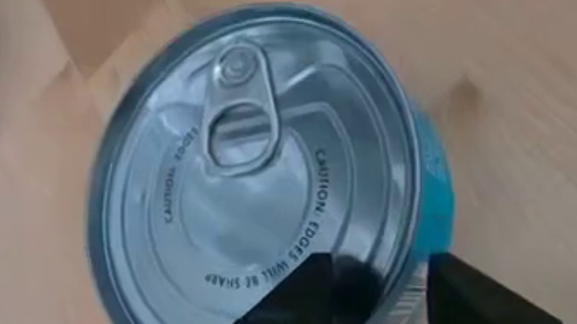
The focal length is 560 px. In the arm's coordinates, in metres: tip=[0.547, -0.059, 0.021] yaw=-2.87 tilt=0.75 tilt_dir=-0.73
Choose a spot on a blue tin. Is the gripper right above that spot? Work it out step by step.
Blue tin: pixel (269, 188)
Going straight down, the gripper lands at: (385, 272)
Gap right in the image: about -0.022 m
Gap up in the image: about 0.018 m
Image right, in the arm's axes = (cos(yaw), sin(yaw)) = (cos(-2.87), sin(-2.87)) = (-0.963, -0.268)
Image up, in the arm's axes = (-sin(yaw), cos(yaw)) = (0.268, -0.963)
Move = gap right * image right + gap up * image up = -0.022 * (-0.963, -0.268) + 0.018 * (0.268, -0.963) = (0.026, -0.011) m
Target = tip + move = (0.547, -0.059) + (0.026, -0.011) = (0.573, -0.070) m
Distance to move = sqrt(0.026^2 + (-0.011)^2) = 0.028 m
Lined up (within 0.02 m)? 0.028 >= 0.02, so no
